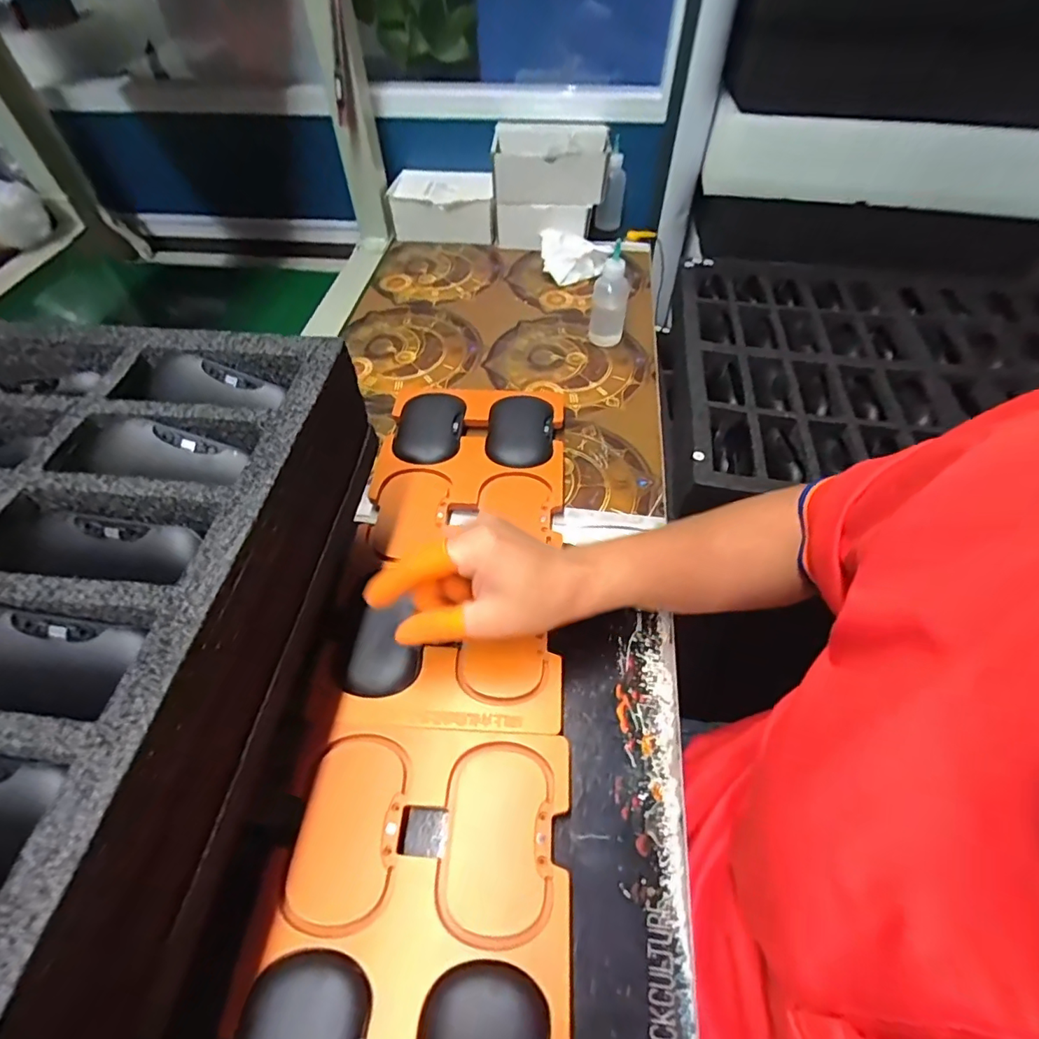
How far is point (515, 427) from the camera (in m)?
0.446
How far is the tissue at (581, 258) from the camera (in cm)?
62.4
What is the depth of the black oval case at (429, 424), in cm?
46.1
